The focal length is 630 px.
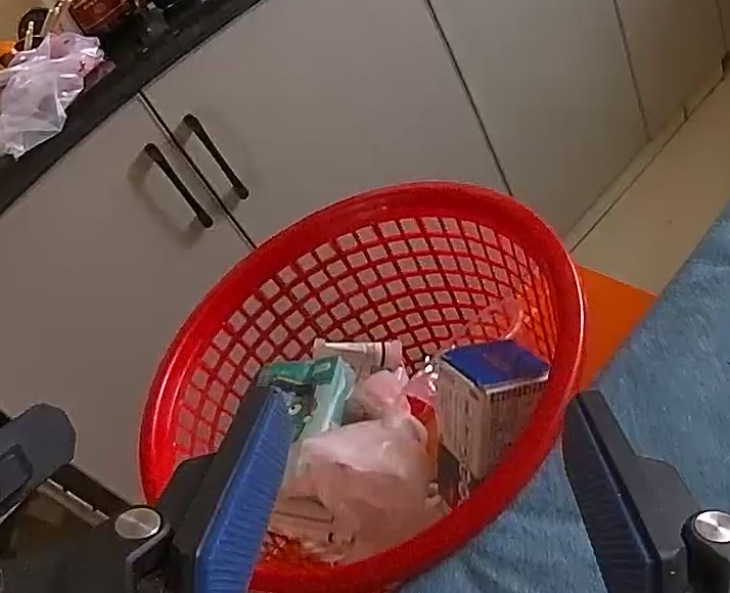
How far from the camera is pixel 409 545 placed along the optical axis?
0.184m

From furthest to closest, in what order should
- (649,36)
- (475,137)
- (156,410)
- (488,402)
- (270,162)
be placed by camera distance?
(649,36), (475,137), (270,162), (156,410), (488,402)

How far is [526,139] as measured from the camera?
39.42 inches

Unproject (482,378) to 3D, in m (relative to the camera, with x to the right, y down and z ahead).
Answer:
(0.042, 0.030, 0.222)

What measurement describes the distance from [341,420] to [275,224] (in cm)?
53.5

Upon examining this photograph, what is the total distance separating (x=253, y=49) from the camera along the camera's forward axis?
2.262 feet

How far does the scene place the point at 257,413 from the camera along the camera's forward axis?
0.117 metres

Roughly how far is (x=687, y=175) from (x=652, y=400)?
1.184m

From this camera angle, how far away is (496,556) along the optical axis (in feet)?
0.572

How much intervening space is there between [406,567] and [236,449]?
0.100 metres

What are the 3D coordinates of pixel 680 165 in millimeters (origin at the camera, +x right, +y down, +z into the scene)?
(672, -273, 1200)

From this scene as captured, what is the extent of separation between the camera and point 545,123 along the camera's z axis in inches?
39.85

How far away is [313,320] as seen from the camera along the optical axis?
357mm

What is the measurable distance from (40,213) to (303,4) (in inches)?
15.47

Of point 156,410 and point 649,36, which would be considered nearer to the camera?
point 156,410

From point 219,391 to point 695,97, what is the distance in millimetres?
1365

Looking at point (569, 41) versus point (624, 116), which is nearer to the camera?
point (569, 41)

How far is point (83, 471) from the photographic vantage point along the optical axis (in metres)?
0.785

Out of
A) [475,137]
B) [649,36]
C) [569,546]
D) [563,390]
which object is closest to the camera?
[569,546]

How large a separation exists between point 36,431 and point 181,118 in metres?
0.584

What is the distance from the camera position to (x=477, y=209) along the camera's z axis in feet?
0.932

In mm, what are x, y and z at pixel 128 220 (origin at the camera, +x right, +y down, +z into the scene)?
(-277, -84, 692)

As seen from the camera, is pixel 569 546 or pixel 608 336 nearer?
pixel 569 546
